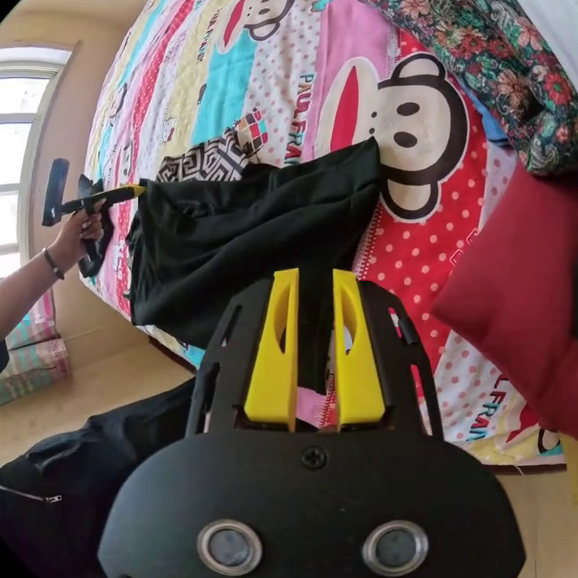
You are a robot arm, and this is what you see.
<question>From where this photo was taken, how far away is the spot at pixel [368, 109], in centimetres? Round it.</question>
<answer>19 centimetres</answer>
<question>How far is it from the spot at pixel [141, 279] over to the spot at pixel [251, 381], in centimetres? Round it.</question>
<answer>42 centimetres</answer>
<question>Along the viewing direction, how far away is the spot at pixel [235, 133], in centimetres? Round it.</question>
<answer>28 centimetres</answer>
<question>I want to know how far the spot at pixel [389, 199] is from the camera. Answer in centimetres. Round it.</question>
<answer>20 centimetres</answer>
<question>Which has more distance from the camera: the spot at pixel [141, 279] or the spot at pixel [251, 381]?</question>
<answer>the spot at pixel [141, 279]</answer>
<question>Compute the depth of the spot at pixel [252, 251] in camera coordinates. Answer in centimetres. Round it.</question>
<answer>24 centimetres</answer>
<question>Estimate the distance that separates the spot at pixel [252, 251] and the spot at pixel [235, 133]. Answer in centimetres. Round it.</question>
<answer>19 centimetres</answer>
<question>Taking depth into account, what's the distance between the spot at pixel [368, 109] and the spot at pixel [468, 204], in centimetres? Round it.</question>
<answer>14 centimetres</answer>
